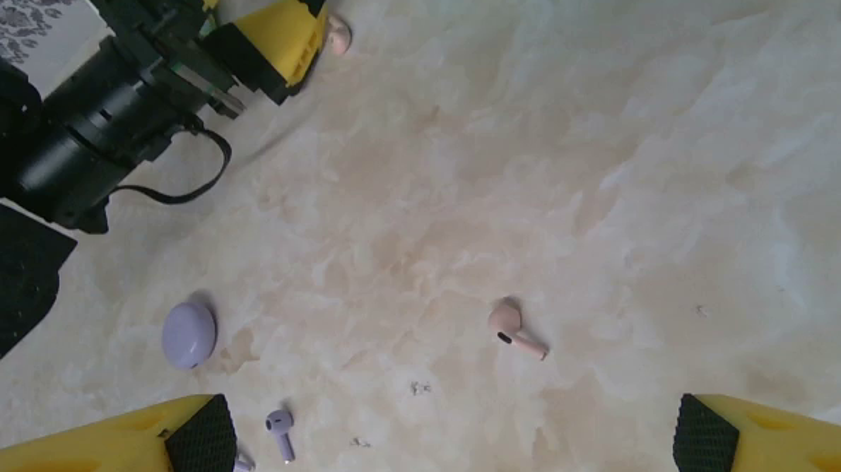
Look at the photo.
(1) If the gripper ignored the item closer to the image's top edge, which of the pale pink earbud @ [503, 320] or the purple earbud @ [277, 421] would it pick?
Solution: The purple earbud.
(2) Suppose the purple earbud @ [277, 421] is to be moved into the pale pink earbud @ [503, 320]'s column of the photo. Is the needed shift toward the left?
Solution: No.
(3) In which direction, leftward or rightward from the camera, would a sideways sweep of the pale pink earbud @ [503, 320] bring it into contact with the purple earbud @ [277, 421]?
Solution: Leftward.
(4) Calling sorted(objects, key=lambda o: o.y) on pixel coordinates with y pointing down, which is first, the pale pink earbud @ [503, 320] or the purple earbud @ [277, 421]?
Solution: The pale pink earbud.
